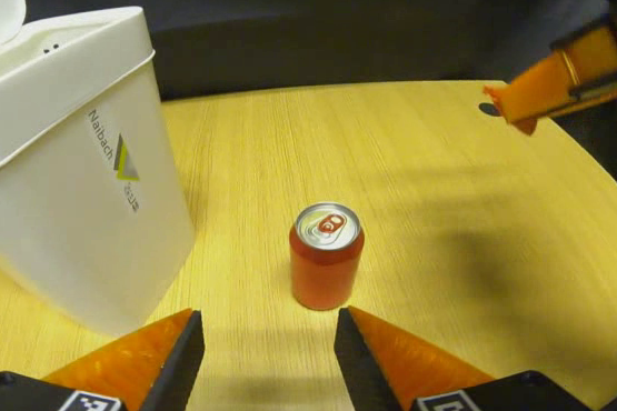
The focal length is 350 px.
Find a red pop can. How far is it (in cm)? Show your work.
Location: (326, 254)
Edges: (291, 256), (360, 256)
Size in pixels = 360 - 291 = 69 px
True size ≈ 5.3 cm
Distance = focal length * true size / size in pixels = 350 * 5.3 / 69 = 26.9 cm
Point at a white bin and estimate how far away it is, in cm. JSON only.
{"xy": [58, 176], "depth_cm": 18.7}
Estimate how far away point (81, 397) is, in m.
0.063
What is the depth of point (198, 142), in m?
0.547
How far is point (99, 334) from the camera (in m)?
0.286
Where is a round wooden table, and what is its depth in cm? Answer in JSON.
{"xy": [458, 209], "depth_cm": 40.9}
